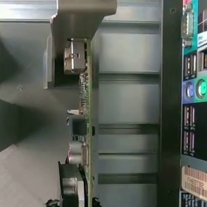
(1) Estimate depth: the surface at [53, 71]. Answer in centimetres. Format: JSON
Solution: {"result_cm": 17.7}
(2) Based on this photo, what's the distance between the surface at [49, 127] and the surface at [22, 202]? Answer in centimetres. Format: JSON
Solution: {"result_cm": 6.2}
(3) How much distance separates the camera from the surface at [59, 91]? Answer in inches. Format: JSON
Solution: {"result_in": 8.4}
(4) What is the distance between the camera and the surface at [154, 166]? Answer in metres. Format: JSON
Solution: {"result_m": 0.226}
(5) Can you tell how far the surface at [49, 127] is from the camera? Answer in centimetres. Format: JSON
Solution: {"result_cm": 21.0}
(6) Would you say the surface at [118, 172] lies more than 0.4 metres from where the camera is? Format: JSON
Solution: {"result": false}
